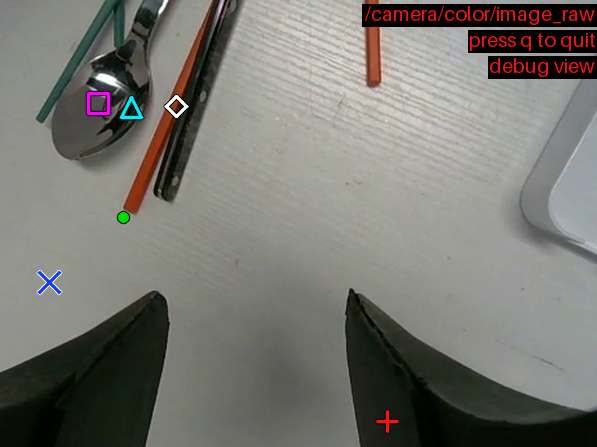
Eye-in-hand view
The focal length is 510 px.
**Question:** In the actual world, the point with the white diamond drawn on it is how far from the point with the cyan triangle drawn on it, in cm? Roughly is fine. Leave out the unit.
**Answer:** 2

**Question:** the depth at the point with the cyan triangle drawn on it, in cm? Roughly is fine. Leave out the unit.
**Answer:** 25

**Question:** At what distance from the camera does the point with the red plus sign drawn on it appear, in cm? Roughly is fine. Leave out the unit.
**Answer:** 10

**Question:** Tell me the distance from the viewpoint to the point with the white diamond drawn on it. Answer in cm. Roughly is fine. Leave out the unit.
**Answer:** 26

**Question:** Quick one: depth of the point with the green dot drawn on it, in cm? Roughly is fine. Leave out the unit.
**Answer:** 27

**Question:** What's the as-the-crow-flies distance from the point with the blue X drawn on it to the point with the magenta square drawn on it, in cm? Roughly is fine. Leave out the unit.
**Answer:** 11

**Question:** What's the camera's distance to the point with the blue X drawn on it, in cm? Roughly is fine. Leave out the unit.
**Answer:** 28

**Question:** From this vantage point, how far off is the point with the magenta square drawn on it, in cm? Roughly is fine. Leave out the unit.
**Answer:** 25

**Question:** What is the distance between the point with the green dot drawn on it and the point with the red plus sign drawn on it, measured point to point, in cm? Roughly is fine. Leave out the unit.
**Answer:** 22

